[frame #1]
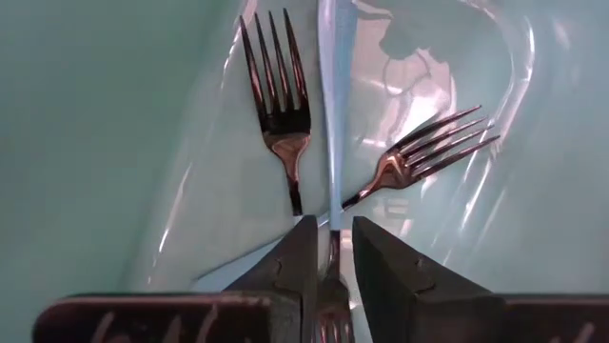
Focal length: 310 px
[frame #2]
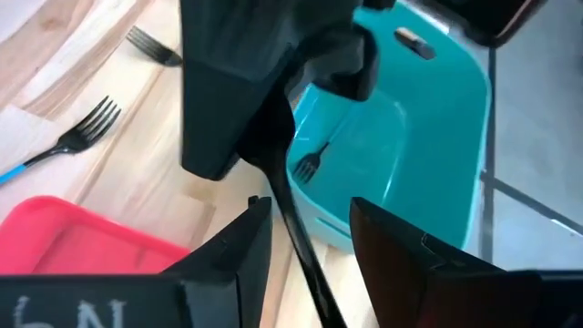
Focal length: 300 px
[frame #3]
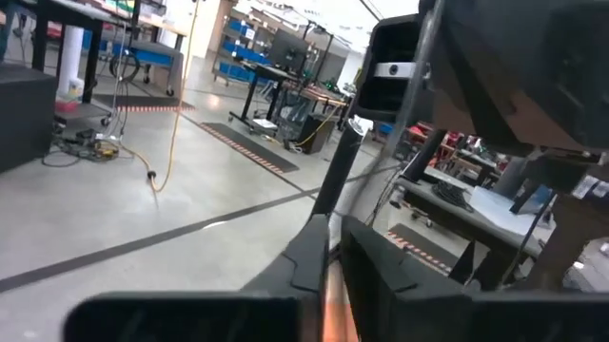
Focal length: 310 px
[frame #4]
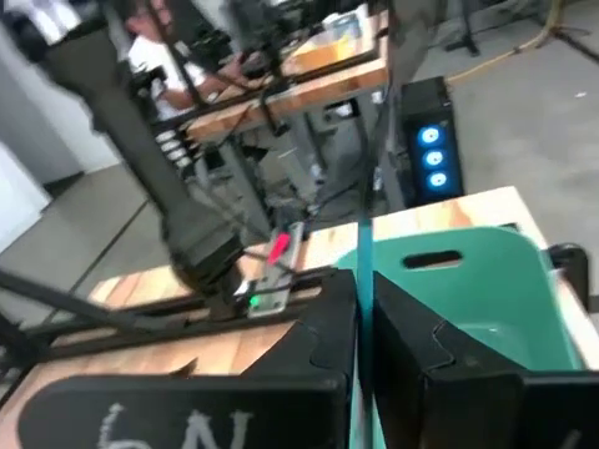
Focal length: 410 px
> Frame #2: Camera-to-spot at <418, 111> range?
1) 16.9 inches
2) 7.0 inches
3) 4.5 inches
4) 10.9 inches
1
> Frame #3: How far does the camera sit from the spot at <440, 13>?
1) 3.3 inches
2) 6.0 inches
1
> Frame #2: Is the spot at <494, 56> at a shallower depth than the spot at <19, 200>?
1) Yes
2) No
2
